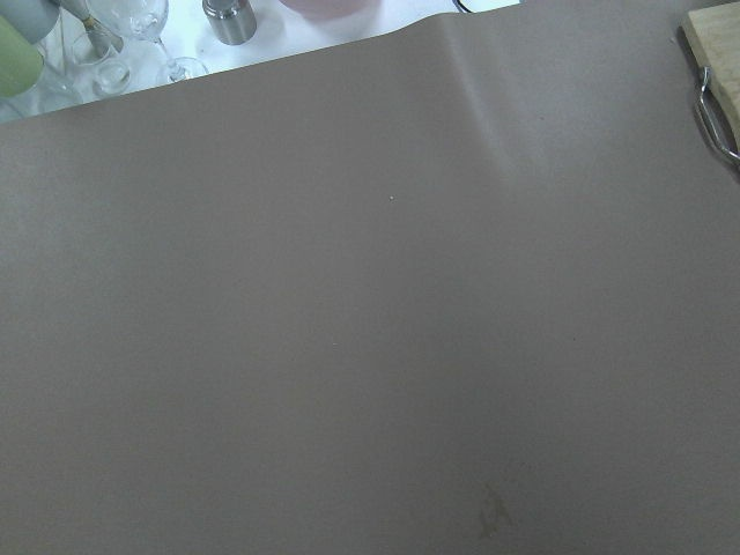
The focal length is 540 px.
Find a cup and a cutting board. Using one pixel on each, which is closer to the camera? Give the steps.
Cup: at (101, 64), depth ≈ 69.0 cm
Cutting board: at (712, 28), depth ≈ 52.4 cm
Comparison: 52.4 < 69.0
Closer to the camera: cutting board
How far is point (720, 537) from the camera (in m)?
0.42
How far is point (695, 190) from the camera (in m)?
0.50
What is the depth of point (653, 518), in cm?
43.1
